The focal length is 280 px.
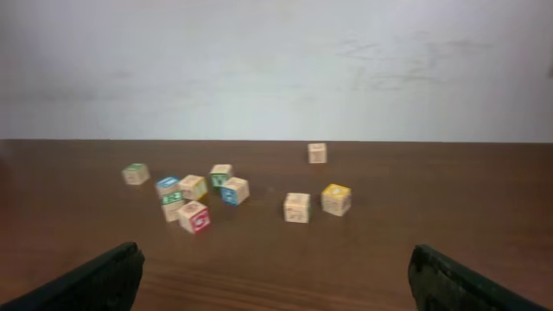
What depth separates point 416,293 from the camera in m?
0.090

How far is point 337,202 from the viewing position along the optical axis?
389mm

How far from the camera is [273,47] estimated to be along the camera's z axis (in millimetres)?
568

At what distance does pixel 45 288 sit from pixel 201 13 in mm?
607

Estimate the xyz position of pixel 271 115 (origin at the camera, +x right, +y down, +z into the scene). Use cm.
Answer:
(-0.5, -8.9, 63.6)

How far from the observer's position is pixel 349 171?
50.8cm

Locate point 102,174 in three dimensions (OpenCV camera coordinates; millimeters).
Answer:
(-360, 43, 584)

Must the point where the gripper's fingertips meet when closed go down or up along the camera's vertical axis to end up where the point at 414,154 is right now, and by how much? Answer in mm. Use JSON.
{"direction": "up", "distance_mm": 36}

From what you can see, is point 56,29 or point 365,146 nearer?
point 365,146

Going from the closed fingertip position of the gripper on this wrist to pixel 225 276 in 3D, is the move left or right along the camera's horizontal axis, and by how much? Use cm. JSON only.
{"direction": "left", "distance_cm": 5.6}

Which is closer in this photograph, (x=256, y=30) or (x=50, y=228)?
(x=50, y=228)

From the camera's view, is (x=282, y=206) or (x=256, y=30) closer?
(x=282, y=206)

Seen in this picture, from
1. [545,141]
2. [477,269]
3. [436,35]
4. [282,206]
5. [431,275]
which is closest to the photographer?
[431,275]

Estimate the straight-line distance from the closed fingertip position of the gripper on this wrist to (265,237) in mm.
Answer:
289

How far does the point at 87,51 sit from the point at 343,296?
752mm

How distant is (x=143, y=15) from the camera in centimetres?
59.7

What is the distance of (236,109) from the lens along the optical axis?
0.648 meters

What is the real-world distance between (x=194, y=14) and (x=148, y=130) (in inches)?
12.70

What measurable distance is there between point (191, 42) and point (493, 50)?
22.83 inches

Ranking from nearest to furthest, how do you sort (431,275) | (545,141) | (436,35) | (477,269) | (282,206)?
1. (431,275)
2. (477,269)
3. (282,206)
4. (436,35)
5. (545,141)

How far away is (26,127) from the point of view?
82.1 centimetres

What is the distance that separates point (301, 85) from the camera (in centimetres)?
59.0

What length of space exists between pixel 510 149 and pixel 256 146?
1.651 feet

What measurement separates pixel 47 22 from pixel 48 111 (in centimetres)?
24.4

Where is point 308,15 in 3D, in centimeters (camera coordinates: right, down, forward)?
(6.4, -26.4, 52.8)

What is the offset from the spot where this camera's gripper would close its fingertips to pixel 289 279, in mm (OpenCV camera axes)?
(18, 104, 216)

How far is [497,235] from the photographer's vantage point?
1.112 ft
